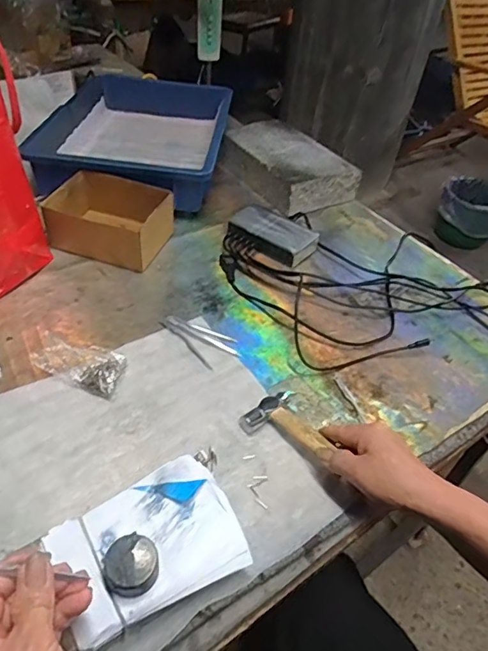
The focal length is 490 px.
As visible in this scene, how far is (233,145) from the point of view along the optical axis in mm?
861

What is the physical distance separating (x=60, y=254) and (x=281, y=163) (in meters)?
0.383

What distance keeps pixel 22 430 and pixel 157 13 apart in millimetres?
1838

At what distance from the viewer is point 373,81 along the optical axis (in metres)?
1.492

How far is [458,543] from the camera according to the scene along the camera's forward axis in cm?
39.0

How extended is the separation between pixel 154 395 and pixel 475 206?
54.63 inches

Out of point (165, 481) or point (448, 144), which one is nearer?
point (165, 481)

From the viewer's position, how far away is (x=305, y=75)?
1.487 metres

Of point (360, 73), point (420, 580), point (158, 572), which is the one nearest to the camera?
point (158, 572)

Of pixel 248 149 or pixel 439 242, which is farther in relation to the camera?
pixel 439 242

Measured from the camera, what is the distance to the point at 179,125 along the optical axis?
96.1 cm

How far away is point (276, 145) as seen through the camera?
34.02 inches

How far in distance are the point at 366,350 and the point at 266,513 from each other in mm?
252

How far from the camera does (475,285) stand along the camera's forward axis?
2.272ft

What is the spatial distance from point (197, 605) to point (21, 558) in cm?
14.9

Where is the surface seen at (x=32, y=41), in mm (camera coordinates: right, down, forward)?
(-499, -670, 1161)

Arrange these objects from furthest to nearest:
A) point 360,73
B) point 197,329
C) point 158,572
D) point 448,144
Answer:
point 448,144 → point 360,73 → point 197,329 → point 158,572

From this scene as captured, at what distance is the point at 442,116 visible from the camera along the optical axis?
233.2cm

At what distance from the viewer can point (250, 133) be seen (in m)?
0.885

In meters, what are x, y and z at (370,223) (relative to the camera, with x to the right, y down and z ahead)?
(0.211, -0.170, 0.820)

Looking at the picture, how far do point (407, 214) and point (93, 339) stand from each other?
4.921 ft

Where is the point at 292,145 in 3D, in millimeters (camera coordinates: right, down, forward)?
(86, -317, 867)

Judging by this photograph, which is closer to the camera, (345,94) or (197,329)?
(197,329)
